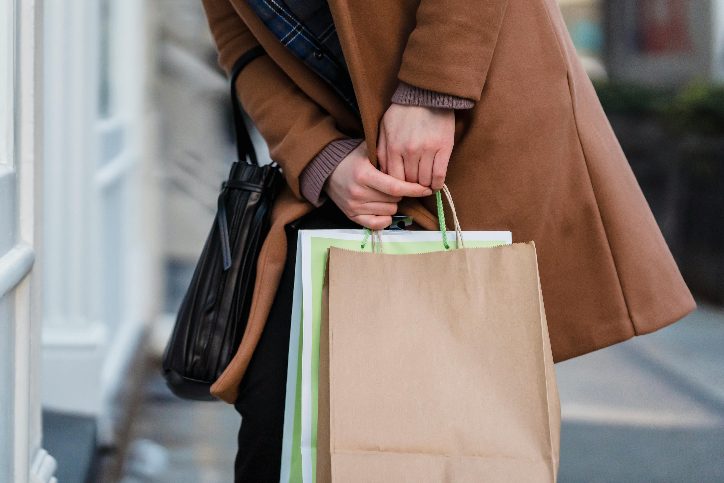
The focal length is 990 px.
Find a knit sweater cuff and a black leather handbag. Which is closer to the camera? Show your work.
Knit sweater cuff: at (429, 98), depth ≈ 108.2 cm
Black leather handbag: at (222, 269), depth ≈ 122.8 cm
Compare the depths: 108.2 < 122.8
Answer: knit sweater cuff
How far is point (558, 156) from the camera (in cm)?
113.4
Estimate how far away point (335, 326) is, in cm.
104.9
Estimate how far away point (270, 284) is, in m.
1.179
